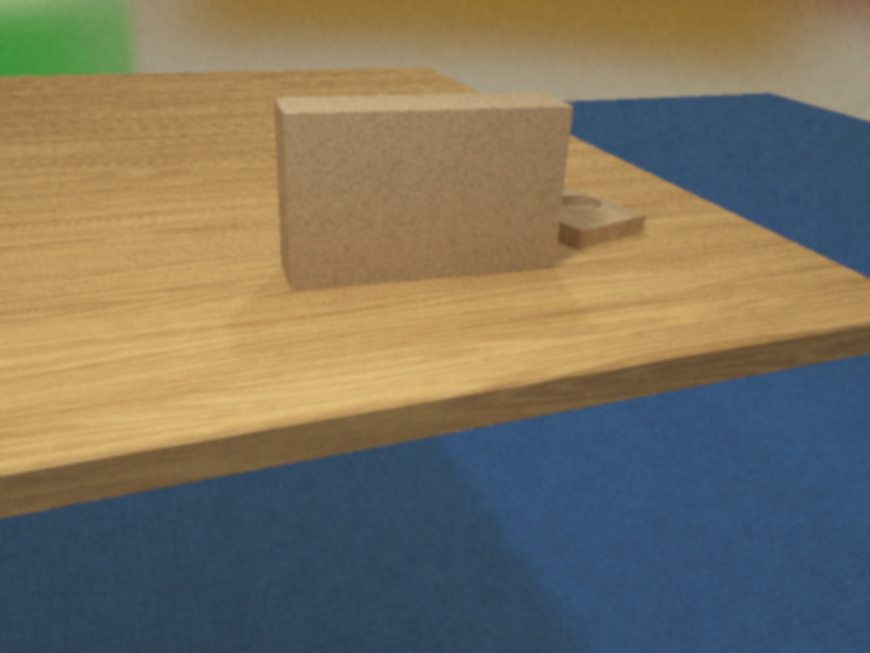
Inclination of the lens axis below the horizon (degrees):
27 degrees
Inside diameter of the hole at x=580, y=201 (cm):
4.3 centimeters
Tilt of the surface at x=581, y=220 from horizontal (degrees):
1 degree
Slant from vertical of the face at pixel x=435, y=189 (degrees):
0 degrees
